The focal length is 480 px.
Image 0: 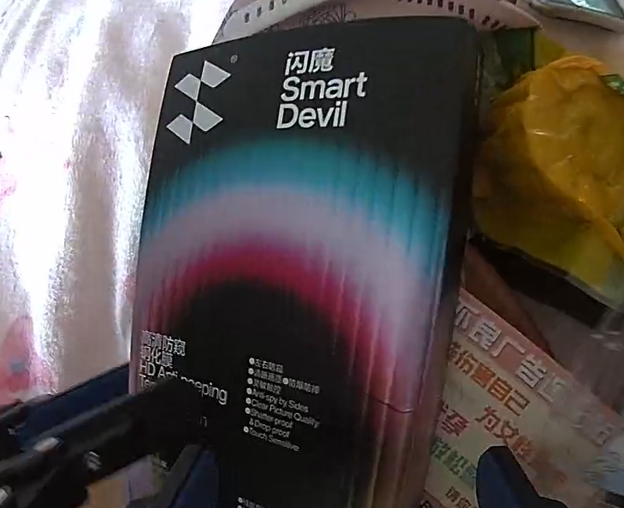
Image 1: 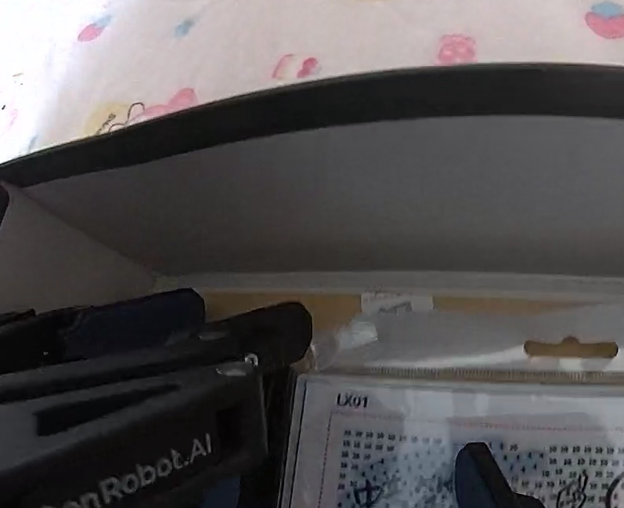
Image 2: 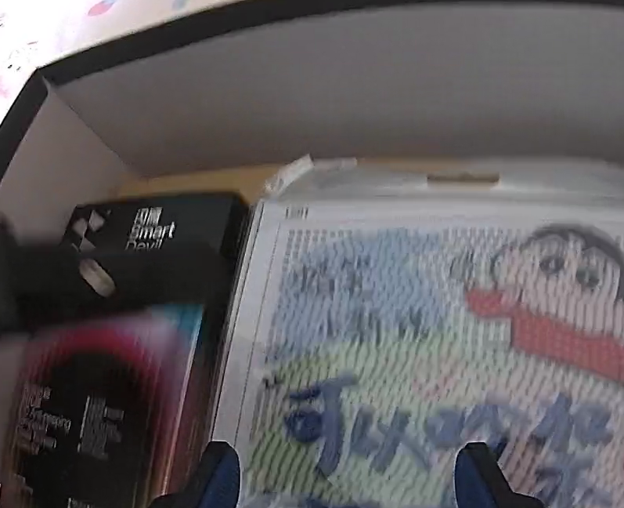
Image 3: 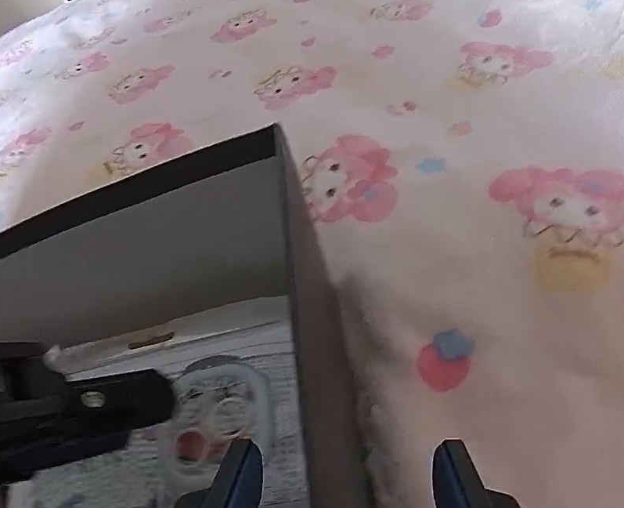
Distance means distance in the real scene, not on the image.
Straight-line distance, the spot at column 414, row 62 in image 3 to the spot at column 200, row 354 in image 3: 13.4in.
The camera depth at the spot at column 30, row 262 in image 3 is 9.1in.
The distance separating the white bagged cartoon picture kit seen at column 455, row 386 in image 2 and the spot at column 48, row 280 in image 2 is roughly 4.9in.
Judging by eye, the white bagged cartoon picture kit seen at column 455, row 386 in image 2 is 5.5in from the camera.
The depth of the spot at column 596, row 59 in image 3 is 12.4in.
